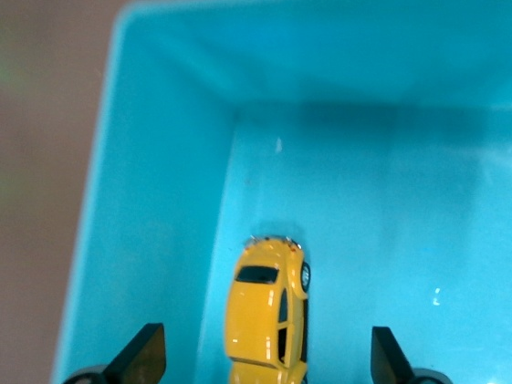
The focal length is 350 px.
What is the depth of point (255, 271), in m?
0.208
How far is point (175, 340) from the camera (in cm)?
23.0
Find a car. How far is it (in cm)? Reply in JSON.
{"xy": [268, 340], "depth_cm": 19.7}
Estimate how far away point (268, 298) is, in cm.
20.0
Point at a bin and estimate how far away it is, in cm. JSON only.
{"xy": [101, 204], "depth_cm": 16.9}
